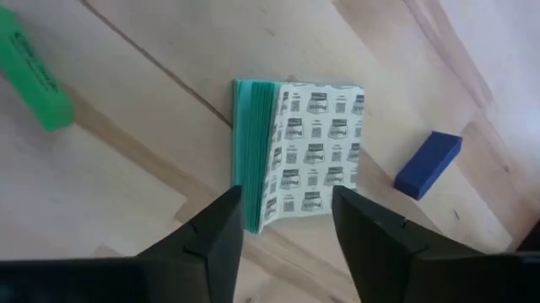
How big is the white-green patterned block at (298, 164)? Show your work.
Actual span: about 7.6 cm
Edge pixels: (298, 82), (298, 216)
Apparent span = 216 - 82 = 134 px
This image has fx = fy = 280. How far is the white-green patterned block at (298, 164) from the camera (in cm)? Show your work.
Depth = focal length * actual span / apparent span = 280 * 7.6 / 134 = 15.9 cm
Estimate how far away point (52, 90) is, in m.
0.11
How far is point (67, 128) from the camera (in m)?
0.12
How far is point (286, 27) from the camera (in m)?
0.14
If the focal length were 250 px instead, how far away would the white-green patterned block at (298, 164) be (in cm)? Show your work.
Depth = focal length * actual span / apparent span = 250 * 7.6 / 134 = 14.2 cm
